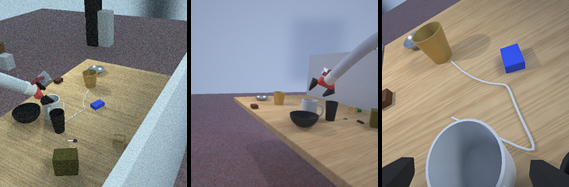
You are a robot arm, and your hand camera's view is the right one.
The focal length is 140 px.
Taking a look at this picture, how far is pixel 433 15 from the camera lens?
2.37 meters

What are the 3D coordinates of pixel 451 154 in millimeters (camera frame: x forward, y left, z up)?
(191, 34, -86)

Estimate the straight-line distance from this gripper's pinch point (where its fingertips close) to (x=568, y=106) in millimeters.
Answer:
210

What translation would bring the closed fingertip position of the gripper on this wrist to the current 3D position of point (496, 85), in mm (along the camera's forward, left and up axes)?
(209, -47, 66)

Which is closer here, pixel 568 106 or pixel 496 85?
pixel 568 106

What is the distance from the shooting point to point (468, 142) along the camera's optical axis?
0.700 ft

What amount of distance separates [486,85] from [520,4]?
1.084ft

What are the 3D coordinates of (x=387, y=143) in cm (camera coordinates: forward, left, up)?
(31.2, 20.4, -11.7)

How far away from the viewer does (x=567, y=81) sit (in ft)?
0.83

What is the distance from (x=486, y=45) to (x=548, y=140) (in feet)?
0.95

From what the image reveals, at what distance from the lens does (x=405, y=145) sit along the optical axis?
11.53 inches

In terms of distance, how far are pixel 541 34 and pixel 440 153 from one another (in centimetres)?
34.8

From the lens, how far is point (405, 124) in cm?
32.6

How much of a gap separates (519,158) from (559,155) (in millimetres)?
55

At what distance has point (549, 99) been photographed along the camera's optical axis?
0.808 feet

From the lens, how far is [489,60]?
35.2cm

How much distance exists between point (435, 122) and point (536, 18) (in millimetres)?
381

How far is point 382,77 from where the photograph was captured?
0.49 metres

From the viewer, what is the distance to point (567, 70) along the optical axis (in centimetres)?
26.5

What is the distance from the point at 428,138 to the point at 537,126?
8.39 inches

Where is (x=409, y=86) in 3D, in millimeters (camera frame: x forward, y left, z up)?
(407, 199, 23)
